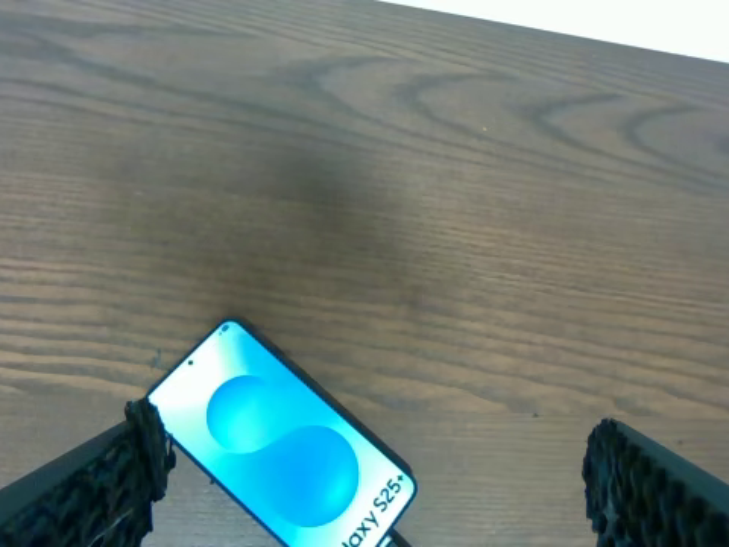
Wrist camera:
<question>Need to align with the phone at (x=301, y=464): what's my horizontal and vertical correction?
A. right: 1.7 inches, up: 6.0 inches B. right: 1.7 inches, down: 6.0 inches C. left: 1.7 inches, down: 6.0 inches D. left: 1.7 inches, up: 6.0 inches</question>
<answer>C</answer>
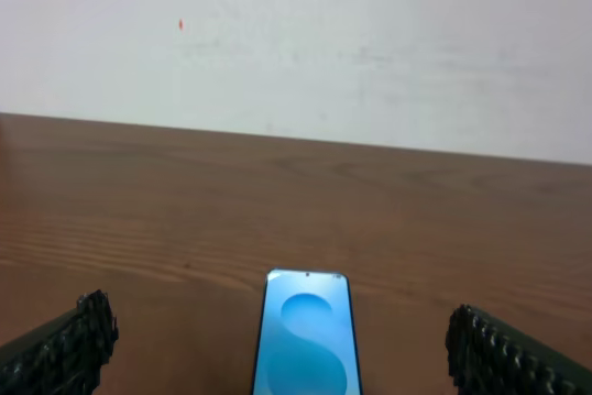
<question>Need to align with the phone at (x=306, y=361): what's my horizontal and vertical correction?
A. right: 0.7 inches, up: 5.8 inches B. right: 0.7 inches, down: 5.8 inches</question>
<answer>B</answer>
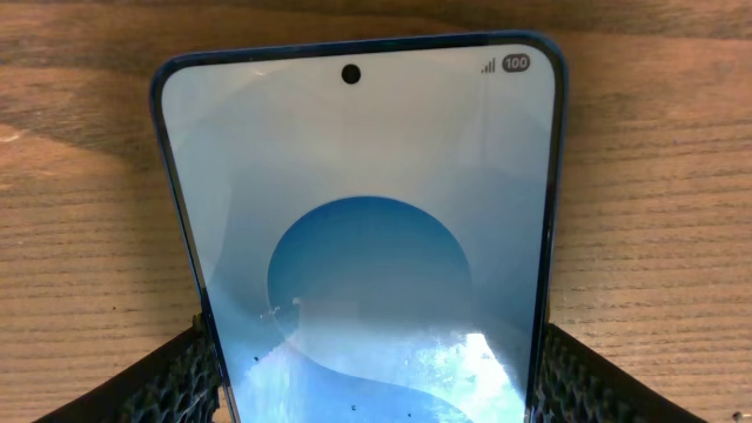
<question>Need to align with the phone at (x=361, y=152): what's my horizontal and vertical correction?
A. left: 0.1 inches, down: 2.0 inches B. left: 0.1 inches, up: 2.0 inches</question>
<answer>B</answer>
